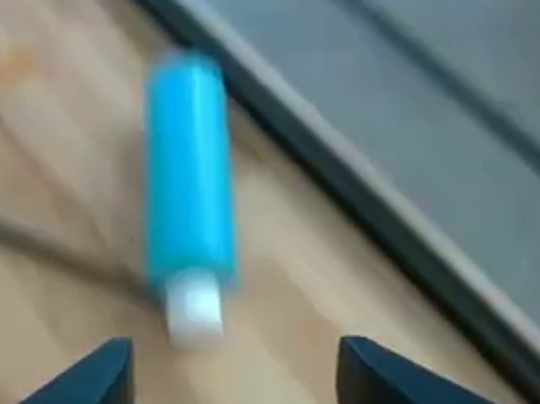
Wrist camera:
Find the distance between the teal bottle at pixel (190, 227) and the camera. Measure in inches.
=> about 12.9in
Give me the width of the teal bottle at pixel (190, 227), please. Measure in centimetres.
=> about 4.4cm
